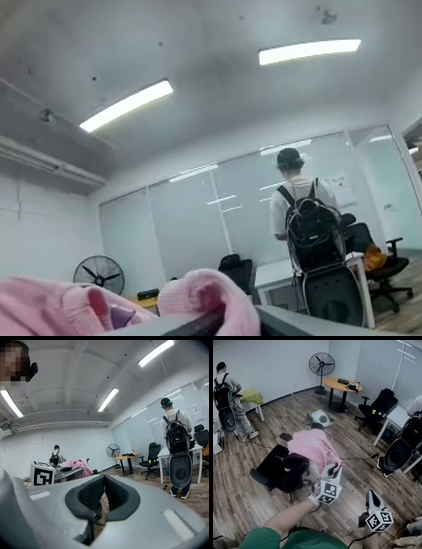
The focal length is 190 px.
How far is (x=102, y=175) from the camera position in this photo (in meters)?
3.665

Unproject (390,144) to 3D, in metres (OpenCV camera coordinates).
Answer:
(3.020, -0.585, 2.467)

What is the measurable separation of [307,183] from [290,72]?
9.045 ft

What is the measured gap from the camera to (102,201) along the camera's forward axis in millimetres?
3422

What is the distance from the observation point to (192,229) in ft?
9.033

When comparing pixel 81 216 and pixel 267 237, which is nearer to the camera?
pixel 267 237

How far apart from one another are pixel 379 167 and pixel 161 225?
3.727 m

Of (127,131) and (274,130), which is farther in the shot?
(127,131)

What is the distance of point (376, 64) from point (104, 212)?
5768 mm

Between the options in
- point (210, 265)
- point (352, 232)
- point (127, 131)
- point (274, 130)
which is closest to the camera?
point (352, 232)

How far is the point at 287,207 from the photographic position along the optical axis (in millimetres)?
1199

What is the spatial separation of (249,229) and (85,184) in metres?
3.299

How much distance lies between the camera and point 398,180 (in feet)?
7.320

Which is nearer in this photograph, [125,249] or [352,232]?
[352,232]

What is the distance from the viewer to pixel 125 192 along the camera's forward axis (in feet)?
10.966

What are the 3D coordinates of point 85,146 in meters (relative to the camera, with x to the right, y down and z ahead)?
(-2.468, -0.518, 3.545)

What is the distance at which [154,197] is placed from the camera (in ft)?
10.307

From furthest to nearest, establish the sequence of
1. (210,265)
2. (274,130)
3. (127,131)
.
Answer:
(127,131) > (274,130) > (210,265)

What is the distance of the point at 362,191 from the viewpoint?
2.304 meters

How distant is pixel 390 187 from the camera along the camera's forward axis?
7.375 ft

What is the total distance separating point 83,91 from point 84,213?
2109mm

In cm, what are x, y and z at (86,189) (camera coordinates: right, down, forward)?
(-250.3, 33.4, 353.4)

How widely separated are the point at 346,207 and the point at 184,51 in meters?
3.279
